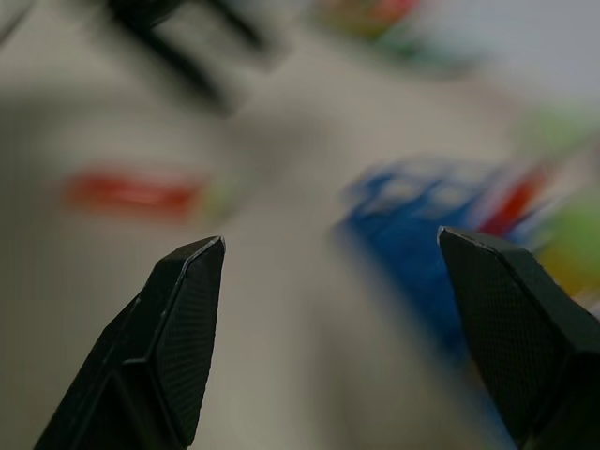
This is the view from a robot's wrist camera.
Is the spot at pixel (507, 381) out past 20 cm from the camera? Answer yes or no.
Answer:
no
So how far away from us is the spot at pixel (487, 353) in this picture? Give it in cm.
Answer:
That's 7.6 cm.
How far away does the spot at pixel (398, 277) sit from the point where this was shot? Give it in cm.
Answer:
Estimated at 21.9 cm.
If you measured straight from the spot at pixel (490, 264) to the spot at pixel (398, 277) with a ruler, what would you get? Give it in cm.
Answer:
Close to 14.7 cm.
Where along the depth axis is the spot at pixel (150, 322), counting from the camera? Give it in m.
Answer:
The depth is 0.062 m.
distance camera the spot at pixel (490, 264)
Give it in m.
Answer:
0.076 m or so.
